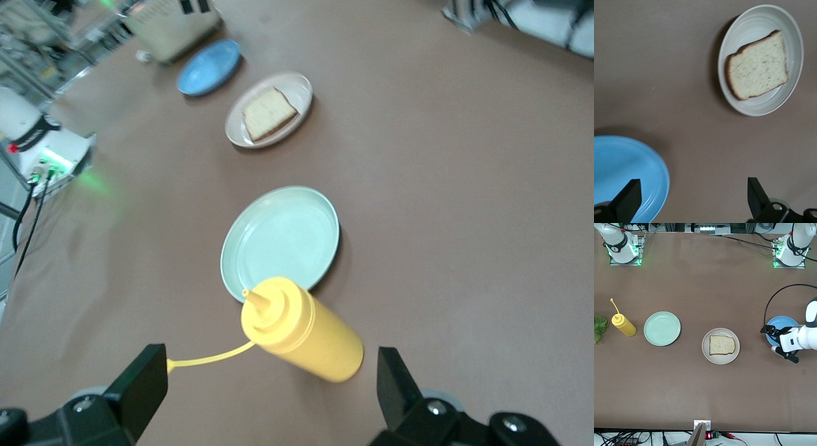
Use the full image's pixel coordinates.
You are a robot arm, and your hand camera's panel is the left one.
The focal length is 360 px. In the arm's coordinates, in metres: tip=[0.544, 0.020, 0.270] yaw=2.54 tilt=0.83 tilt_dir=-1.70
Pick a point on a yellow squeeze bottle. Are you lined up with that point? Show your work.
Yellow squeeze bottle: pixel (306, 330)
Where the gripper would land, going straight down: (405, 415)
Offset right in the picture: about -0.041 m
Offset up in the picture: about 0.054 m
Picture right, in the arm's axes = (cos(yaw), sin(yaw)) = (cos(2.54), sin(2.54)) = (-0.824, 0.566)
Picture up, in the arm's axes = (-sin(yaw), cos(yaw)) = (-0.566, -0.824)
Move = offset right * picture right + offset up * picture up = -0.041 * (-0.824, 0.566) + 0.054 * (-0.566, -0.824) = (0.003, -0.068) m
Target = tip + move = (0.544, 0.020) + (0.003, -0.068) = (0.547, -0.048) m
Length of the move = sqrt(0.003^2 + (-0.068)^2) = 0.068 m
Lined up (within 0.02 m)? 0.068 >= 0.02, so no
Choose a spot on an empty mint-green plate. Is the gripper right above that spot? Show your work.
Empty mint-green plate: pixel (280, 237)
Where the gripper would land, going straight down: (405, 415)
Offset right in the picture: about -0.147 m
Offset up in the picture: about 0.257 m
Picture right, in the arm's axes = (cos(yaw), sin(yaw)) = (cos(2.54), sin(2.54)) = (-0.824, 0.566)
Picture up, in the arm's axes = (-sin(yaw), cos(yaw)) = (-0.566, -0.824)
Move = offset right * picture right + offset up * picture up = -0.147 * (-0.824, 0.566) + 0.257 * (-0.566, -0.824) = (-0.024, -0.295) m
Target = tip + move = (0.544, 0.020) + (-0.024, -0.295) = (0.520, -0.275) m
Length of the move = sqrt((-0.024)^2 + (-0.295)^2) = 0.296 m
Lined up (within 0.02 m)? 0.296 >= 0.02, so no
